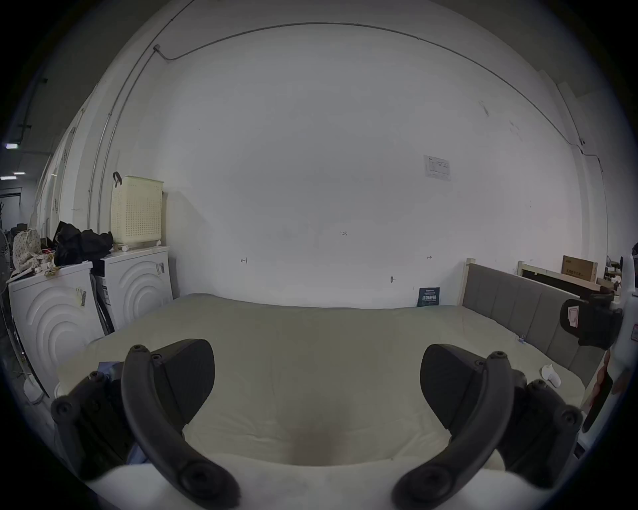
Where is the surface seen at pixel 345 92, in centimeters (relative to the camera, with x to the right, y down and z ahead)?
(18.6, -116.8, 100.1)

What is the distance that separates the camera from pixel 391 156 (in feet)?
3.485

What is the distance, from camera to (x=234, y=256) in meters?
1.182

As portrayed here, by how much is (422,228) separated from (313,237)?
0.719m

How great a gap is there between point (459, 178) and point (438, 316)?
0.981 metres

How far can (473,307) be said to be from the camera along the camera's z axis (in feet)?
3.094

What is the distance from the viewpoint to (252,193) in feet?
3.702

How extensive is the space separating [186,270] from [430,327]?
1662 mm

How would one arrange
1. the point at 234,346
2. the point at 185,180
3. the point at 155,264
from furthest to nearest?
the point at 185,180 > the point at 155,264 > the point at 234,346

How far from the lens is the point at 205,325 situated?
776 mm

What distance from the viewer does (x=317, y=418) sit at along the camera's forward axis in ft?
1.200

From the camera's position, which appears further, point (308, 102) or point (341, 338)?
point (308, 102)

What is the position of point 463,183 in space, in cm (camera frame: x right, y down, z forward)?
(105.2, -53.5, 105.5)

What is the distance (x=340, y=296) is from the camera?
46.63 inches

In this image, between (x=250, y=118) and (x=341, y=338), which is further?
(x=250, y=118)

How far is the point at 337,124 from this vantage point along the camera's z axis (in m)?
1.048

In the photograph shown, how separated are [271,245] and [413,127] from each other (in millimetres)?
1282

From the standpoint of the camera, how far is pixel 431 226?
111.2cm

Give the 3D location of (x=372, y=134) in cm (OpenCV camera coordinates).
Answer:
(35.2, -80.0, 104.6)

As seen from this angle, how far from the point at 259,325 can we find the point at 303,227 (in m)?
0.619

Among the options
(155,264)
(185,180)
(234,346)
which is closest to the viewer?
(234,346)

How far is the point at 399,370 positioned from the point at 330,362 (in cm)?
25.3

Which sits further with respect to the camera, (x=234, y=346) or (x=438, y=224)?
(x=438, y=224)
